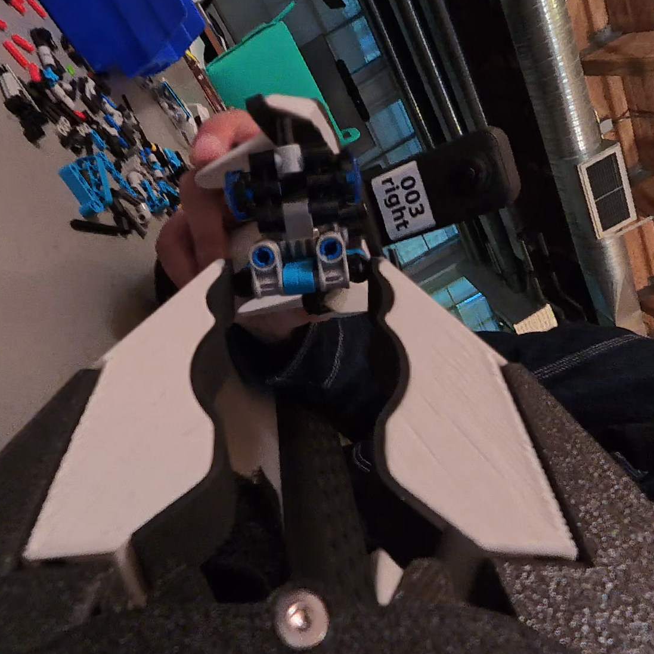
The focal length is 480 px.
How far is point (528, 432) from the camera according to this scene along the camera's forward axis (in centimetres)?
8.1

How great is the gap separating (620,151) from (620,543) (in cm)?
435.6

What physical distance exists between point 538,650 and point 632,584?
0.019 m

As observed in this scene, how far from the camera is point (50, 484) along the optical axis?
6.9cm

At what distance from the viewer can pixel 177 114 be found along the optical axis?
588mm

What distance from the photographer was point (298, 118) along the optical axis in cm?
15.3

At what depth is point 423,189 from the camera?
0.276 meters

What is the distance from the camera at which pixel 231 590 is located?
21.8 cm

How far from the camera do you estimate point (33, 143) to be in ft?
0.841

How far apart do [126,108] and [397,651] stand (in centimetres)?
51.5

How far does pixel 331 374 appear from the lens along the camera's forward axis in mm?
448

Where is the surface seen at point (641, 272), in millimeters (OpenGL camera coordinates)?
(2978, 541, -4717)

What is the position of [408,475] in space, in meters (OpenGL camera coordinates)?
(0.012, -0.022, -0.074)

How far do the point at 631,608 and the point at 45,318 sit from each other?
0.691ft

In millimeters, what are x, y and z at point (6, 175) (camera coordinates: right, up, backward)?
(-154, 73, -220)

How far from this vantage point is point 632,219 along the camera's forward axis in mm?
3918
